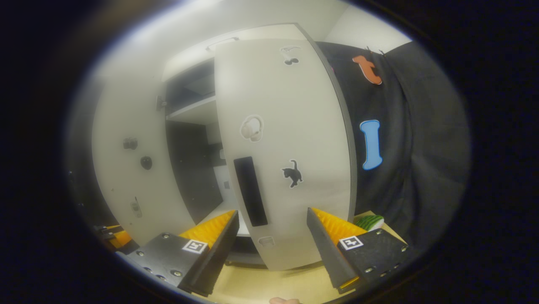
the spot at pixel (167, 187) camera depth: 0.262 meters.
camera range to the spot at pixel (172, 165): 0.305 meters.
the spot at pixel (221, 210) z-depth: 0.474 meters.
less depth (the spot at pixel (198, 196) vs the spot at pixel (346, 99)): The spot at pixel (198, 196).
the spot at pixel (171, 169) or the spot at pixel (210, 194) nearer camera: The spot at pixel (171, 169).
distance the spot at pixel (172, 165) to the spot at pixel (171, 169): 0.014 meters.
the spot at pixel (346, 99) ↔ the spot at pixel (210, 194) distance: 0.796 meters.
